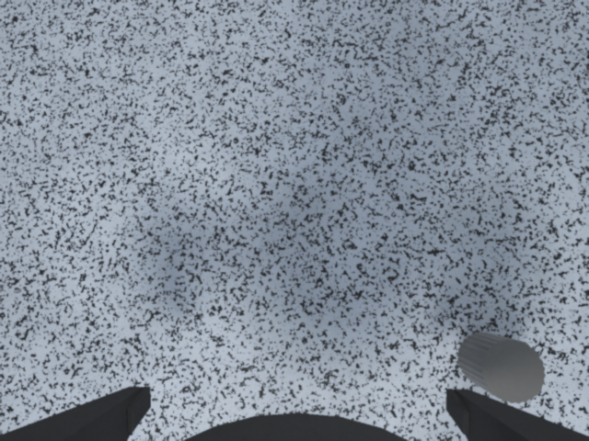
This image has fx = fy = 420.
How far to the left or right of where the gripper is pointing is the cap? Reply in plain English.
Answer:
The left-right offset of the cap with respect to the end effector is 0.08 metres right.
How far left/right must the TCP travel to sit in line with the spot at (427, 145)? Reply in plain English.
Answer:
Lining my fingers up with the spot at (427, 145) takes a sideways move of 0.07 metres right.
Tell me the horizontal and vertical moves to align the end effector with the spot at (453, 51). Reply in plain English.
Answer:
Lining the jaws up with the spot at (453, 51) requires a translation of 0.08 metres right and 0.15 metres up.
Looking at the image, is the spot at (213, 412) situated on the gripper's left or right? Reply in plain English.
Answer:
To bring the tool in line with the spot at (213, 412), nudge it left.
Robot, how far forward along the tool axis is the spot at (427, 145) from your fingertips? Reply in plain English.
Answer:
The approach depth from the fingertips to the spot at (427, 145) is about 0.07 metres.
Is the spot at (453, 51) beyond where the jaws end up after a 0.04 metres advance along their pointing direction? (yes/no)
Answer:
yes
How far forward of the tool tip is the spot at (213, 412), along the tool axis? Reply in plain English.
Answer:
The along-axis distance from the fingertips to the spot at (213, 412) works out to 0.05 metres.
